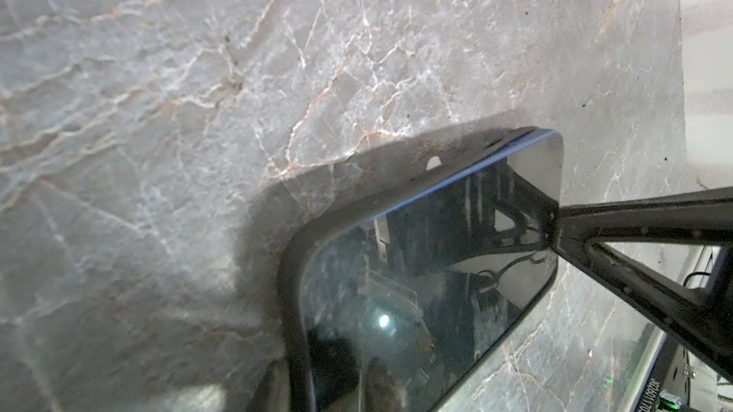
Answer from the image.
planar end effector move to the black phone case @ (x=294, y=270) = left 6 millimeters and up 26 millimeters
TCP to the black phone case @ (x=294, y=270) along tool axis = 7 millimeters
